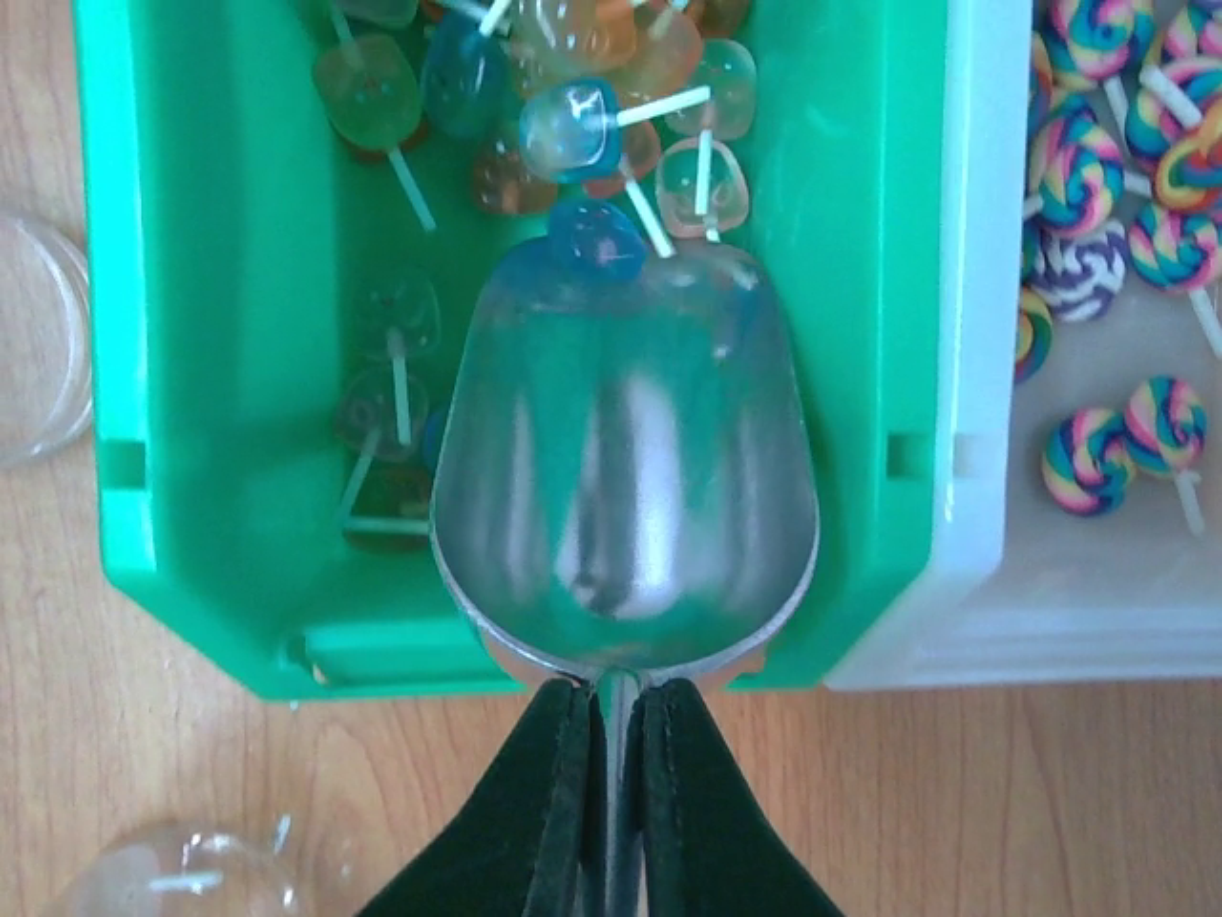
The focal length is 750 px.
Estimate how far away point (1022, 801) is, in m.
0.203
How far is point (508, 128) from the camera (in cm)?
16.5
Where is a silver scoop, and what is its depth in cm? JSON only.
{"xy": [625, 507], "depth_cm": 11.8}
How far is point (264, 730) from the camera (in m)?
0.190
